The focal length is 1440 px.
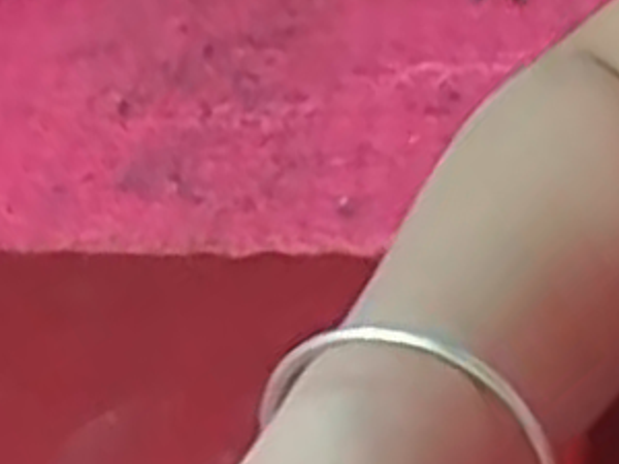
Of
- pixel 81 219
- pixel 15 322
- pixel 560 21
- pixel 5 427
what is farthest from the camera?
pixel 560 21

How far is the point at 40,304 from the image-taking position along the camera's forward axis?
0.461 meters

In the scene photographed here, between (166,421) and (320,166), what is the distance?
0.157 meters

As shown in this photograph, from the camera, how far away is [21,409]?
1.370 feet

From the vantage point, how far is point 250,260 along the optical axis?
1.585ft

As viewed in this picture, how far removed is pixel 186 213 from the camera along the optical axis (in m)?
0.528

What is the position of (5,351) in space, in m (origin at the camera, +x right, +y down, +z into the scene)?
(-0.095, 0.037, 0.443)

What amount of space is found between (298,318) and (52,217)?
0.122 metres

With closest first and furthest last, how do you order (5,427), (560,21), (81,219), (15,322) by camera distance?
(5,427), (15,322), (81,219), (560,21)

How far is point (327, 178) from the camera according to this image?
53.5 centimetres

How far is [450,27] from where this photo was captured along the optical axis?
0.599 metres

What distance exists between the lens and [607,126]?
325 millimetres

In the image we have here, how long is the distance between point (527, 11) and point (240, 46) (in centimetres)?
12.1

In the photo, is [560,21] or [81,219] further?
[560,21]

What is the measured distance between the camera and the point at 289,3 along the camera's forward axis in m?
0.631

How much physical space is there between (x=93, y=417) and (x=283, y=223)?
0.412ft

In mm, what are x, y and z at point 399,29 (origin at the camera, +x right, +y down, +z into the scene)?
(37, -84, 601)

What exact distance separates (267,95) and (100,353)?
174 millimetres

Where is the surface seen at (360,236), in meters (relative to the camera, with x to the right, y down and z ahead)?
(0.017, 0.001, 0.496)

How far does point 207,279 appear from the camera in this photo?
1.560 ft

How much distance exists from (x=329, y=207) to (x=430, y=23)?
12.1cm

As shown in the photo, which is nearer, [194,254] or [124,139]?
[194,254]
